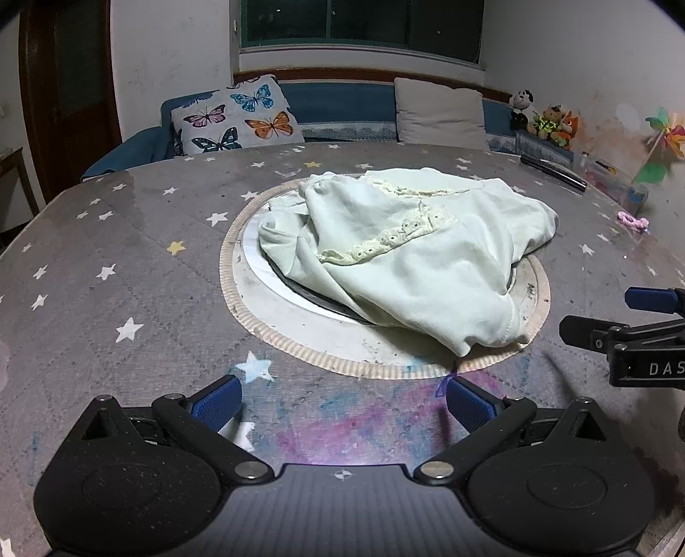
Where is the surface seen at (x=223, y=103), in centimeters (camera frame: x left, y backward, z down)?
(62.0, -130.7, -100.6)

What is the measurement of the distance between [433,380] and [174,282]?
0.699 ft

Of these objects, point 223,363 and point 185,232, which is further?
point 185,232

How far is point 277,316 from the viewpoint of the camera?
0.710ft

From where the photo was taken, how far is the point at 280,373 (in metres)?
0.18

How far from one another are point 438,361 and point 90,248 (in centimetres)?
38.1

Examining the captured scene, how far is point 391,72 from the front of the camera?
1.81m

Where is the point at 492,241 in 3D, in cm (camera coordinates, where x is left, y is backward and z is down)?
(-13.7, -27.0, -5.5)

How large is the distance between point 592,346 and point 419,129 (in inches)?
70.53

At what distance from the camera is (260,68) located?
1.84 meters

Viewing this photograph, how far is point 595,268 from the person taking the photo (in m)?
0.28

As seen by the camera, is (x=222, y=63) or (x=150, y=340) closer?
(x=150, y=340)

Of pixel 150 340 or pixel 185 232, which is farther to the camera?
pixel 185 232

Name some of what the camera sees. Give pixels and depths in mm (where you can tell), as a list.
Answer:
- round insert (274, 326): 208 mm
- pale green garment (411, 257): 212 mm
- pinwheel (662, 146)

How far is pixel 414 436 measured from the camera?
0.500 feet

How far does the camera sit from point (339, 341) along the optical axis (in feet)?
0.66

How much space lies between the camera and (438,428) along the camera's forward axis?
0.16 meters

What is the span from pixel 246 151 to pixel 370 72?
1802 millimetres
